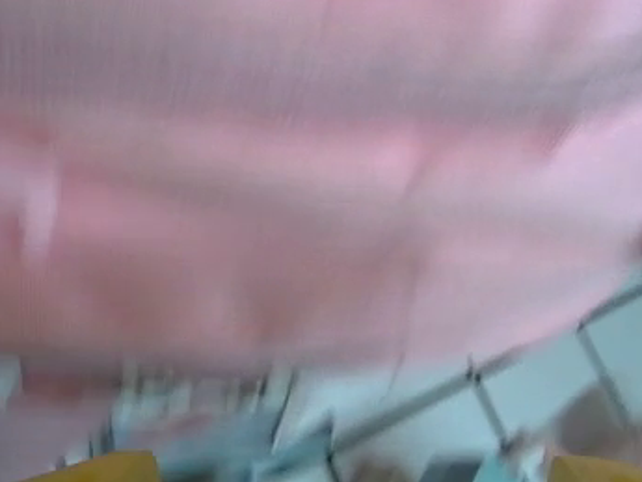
> between point (173,300) and point (557,309) which is further from camera
point (557,309)
> How far does the camera sit from point (187,179) (centimeters)? Digits only.
13.3
> Camera distance of point (129,34) (centimeters)? Digits only.
11.9
